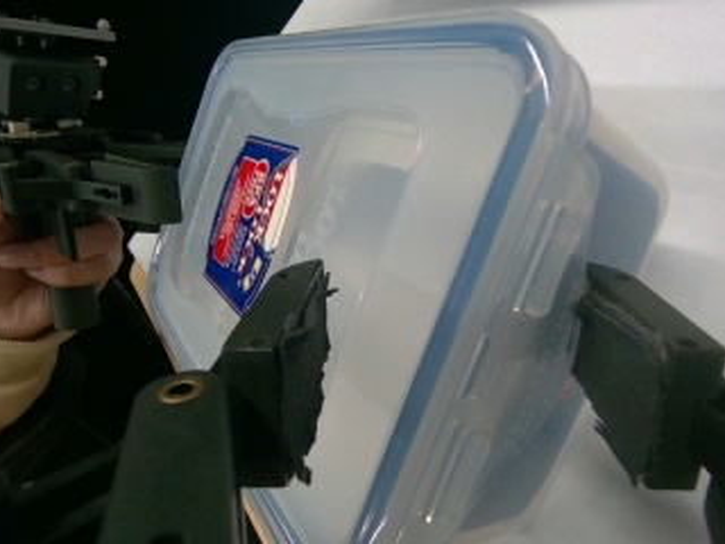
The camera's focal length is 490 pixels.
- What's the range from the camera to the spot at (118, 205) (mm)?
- Roughly 199 mm
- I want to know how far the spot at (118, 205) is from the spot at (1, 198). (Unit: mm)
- Roughly 57 mm
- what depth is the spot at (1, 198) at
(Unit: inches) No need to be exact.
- Roughly 8 in
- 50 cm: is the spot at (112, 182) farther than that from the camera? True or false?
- False
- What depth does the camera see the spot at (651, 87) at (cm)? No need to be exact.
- Roughly 17 cm
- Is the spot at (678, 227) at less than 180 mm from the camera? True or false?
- True
